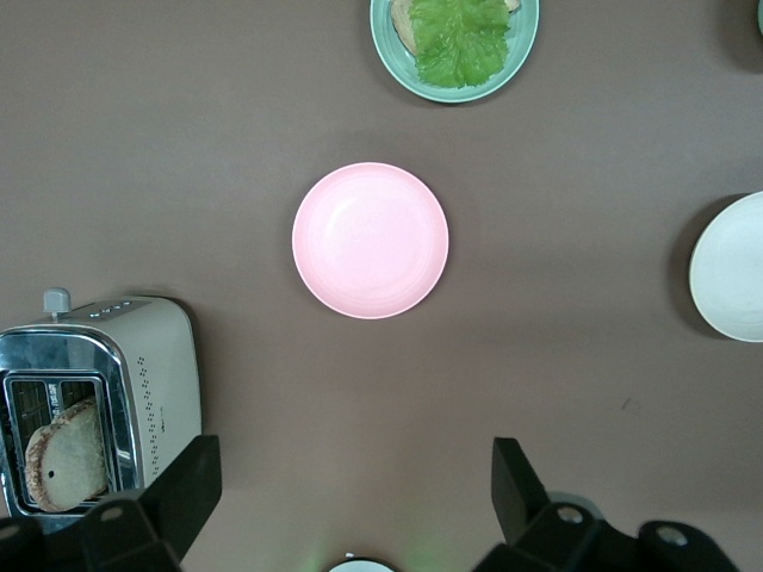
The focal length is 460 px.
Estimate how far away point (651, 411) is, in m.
0.649
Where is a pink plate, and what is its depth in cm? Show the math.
Location: (370, 237)
Opposite edges: (292, 241), (447, 241)
Apparent size = 447 - 292 = 155 px
True size: about 20.0 cm
Distance from the camera = focal length * true size / apparent size = 460 * 20.0 / 155 = 59.4 cm
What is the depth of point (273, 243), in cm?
61.6
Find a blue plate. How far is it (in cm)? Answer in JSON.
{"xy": [398, 60], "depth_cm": 56.0}
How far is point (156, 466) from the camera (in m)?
0.522
